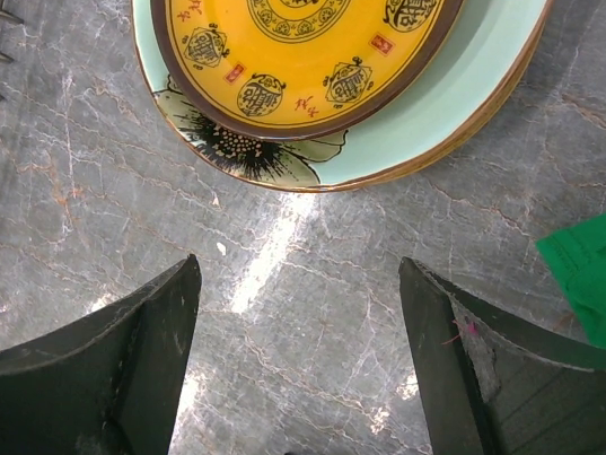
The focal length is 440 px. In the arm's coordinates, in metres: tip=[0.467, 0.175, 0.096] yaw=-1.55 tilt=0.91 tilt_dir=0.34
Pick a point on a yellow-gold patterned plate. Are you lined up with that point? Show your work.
Yellow-gold patterned plate: pixel (307, 6)
Going straight down, the gripper lands at: (360, 248)
Offset right in the picture: about -0.017 m
Offset up in the picture: about 0.112 m
Picture right, in the arm's axes = (cos(yaw), sin(yaw)) = (cos(-1.55), sin(-1.55)) = (0.021, -1.000)
Picture up, in the arm's axes = (-sin(yaw), cos(yaw)) = (1.000, 0.021)
Move = offset right * picture right + offset up * picture up = -0.017 * (0.021, -1.000) + 0.112 * (1.000, 0.021) = (0.112, 0.019) m
Goal = tip + move = (0.467, 0.175) + (0.112, 0.019) = (0.579, 0.194) m
Length of the move = sqrt(0.112^2 + 0.019^2) = 0.114 m
Lined up (within 0.02 m)? 0.114 >= 0.02, so no
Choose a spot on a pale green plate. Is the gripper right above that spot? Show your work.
Pale green plate: pixel (488, 62)
Going straight down, the gripper lands at: (360, 248)
Offset right in the picture: about 0.060 m
Offset up in the picture: about 0.075 m
Picture right, in the arm's axes = (cos(yaw), sin(yaw)) = (cos(-1.55), sin(-1.55)) = (0.021, -1.000)
Picture up, in the arm's axes = (-sin(yaw), cos(yaw)) = (1.000, 0.021)
Move = offset right * picture right + offset up * picture up = 0.060 * (0.021, -1.000) + 0.075 * (1.000, 0.021) = (0.076, -0.058) m
Goal = tip + move = (0.467, 0.175) + (0.076, -0.058) = (0.543, 0.117) m
Length of the move = sqrt(0.076^2 + (-0.058)^2) = 0.096 m
Lined up (within 0.02 m)? 0.096 >= 0.02, so no
